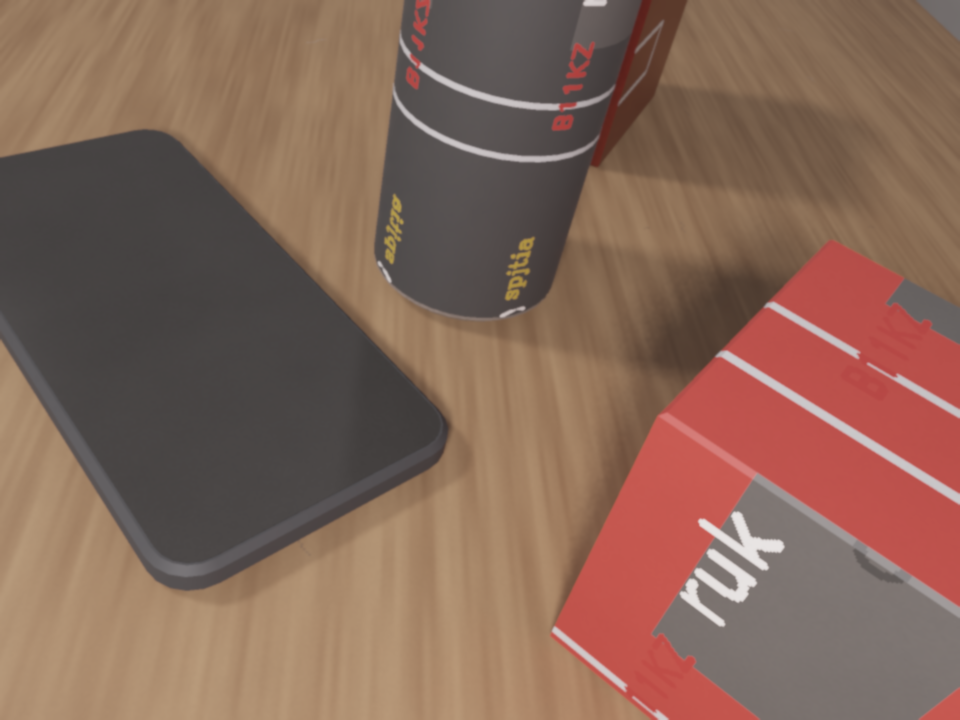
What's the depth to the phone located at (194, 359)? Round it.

Approximately 19 cm.

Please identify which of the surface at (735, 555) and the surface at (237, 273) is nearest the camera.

The surface at (735, 555).

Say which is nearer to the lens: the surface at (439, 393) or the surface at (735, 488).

The surface at (735, 488).

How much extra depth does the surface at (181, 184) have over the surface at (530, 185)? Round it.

Approximately 4 cm.

